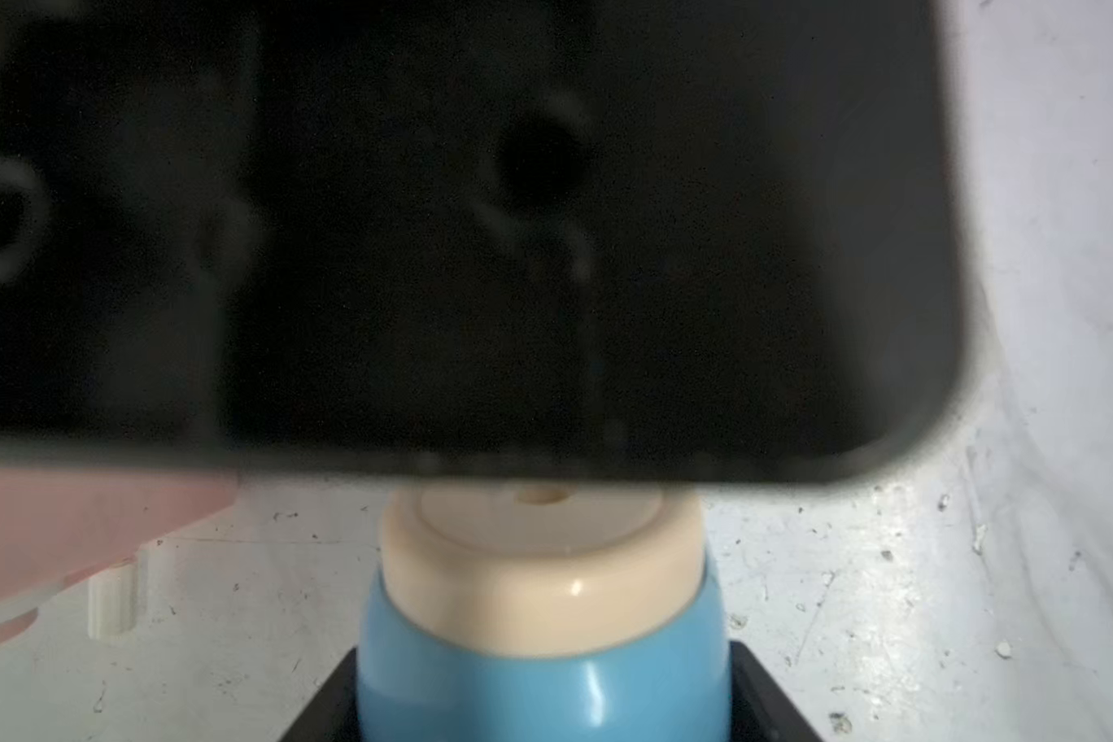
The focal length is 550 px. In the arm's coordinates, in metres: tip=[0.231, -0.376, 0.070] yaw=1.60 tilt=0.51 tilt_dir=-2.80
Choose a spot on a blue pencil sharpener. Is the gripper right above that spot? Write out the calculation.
Blue pencil sharpener: pixel (543, 719)
Spot straight below the gripper: (516, 664)
Gap right in the picture ≈ 0.008 m
Gap up in the picture ≈ 0.012 m (as if seen from straight overhead; perspective puts the point's pixel below the landing spot)
Picture right, in the arm's axes = (cos(yaw), sin(yaw)) = (cos(1.60), sin(1.60)) = (-0.029, 1.000)
Picture up, in the arm's axes = (-sin(yaw), cos(yaw)) = (-1.000, -0.029)
Move = gap right * picture right + gap up * picture up = 0.008 * (-0.029, 1.000) + 0.012 * (-1.000, -0.029) = (-0.012, 0.008) m
Target = tip + move = (0.231, -0.376) + (-0.012, 0.008) = (0.219, -0.368) m
Distance to move = sqrt((-0.012)^2 + 0.008^2) = 0.014 m
Lined up (within 0.02 m)? 0.014 < 0.02, so yes
